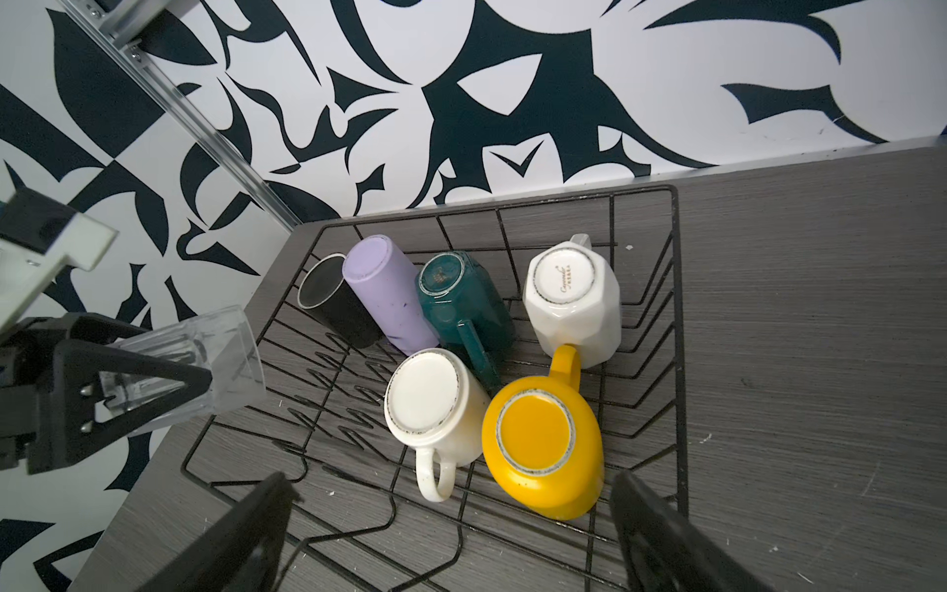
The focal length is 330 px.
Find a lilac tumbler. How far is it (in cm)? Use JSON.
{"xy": [380, 272], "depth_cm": 32.7}
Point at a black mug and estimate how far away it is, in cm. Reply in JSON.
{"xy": [327, 299], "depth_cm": 38.8}
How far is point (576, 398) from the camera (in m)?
0.23
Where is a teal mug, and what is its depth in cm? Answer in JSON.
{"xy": [461, 303], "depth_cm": 30.1}
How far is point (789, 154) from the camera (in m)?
0.41
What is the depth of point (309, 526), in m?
0.38
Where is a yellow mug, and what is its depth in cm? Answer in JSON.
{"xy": [544, 457], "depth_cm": 20.9}
